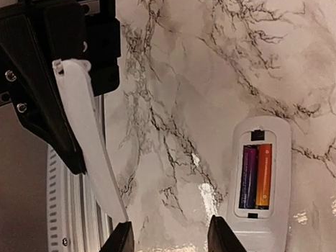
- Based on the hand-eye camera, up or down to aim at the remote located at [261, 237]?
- down
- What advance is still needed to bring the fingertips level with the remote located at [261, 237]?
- 2.3 centimetres
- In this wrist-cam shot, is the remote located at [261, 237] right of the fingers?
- yes
